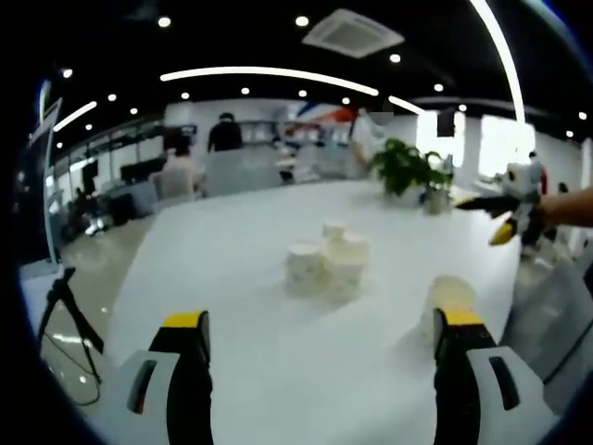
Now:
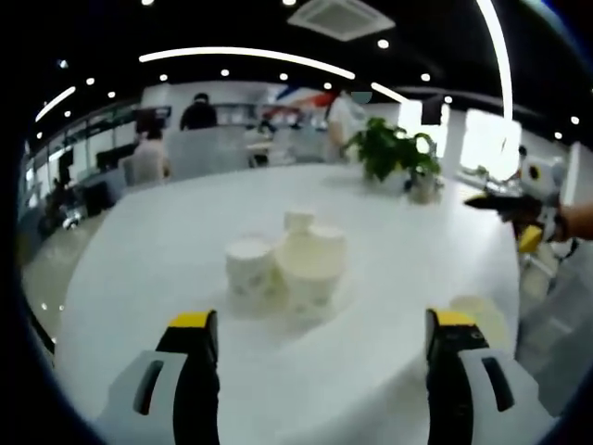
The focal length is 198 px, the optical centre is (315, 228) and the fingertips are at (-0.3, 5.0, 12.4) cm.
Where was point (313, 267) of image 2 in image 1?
[348, 258]
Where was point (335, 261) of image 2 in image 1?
[363, 256]
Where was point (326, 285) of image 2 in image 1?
[358, 269]
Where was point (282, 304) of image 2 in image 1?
[325, 285]
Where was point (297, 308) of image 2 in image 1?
[337, 287]
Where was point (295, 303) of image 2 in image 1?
[335, 284]
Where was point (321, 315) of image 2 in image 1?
[352, 294]
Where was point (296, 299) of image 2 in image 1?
[336, 281]
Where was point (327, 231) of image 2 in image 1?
[356, 238]
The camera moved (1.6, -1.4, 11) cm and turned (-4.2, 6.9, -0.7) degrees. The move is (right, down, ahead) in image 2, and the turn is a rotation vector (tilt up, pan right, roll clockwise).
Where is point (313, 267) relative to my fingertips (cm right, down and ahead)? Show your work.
In image 1: (348, 258)
Lens distortion: small
With the camera's turn undone = (348, 258) rotated by (4.2, -6.9, 0.7) degrees = (323, 243)
Disparity in y = 243 - 267 = -24 px
Pixels from centre = 243 - 228 = 15 px
Depth = (focal length * move down - pixels from centre * move ahead) / disparity = (198 * (-1.4) - 15 * 11) / (-24) = (-277.2 - 165) / (-24) = -442.2 / (-24) = 18.4 cm
Right of the camera = (x - centre x) * depth / focal length = (313 - 315) * 18.4 / 198 = -0.2 cm
Down from the camera = (y - centre y) * depth / focal length = (267 - 228) * 18.4 / 198 = 3.6 cm
Offset = (right, down, depth) - fingertips = (-0.2, 3.6, 18.4) - (-0.3, 5.0, 12.4) = (0.1, -1.4, 6.0) cm
Is that point where the fingertips would close? no
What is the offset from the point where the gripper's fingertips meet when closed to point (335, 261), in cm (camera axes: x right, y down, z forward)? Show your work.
In image 1: (363, 256)
Lens distortion: small
With the camera's turn undone = (363, 256) rotated by (4.2, -6.9, 0.7) degrees = (338, 241)
Disparity in y = 241 - 261 = -20 px
Pixels from centre = 241 - 228 = 13 px
Depth = (focal length * move down - pixels from centre * move ahead) / disparity = (198 * (-1.4) - 13 * 11) / (-20) = (-277.2 - 143) / (-20) = -420.2 / (-20) = 21.0 cm
Right of the camera = (x - centre x) * depth / focal length = (335 - 315) * 21.0 / 198 = 2.1 cm
Down from the camera = (y - centre y) * depth / focal length = (261 - 228) * 21.0 / 198 = 3.5 cm
Offset = (right, down, depth) - fingertips = (2.1, 3.5, 21.0) - (-0.3, 5.0, 12.4) = (2.4, -1.5, 8.6) cm
Is that point where the fingertips would close? no
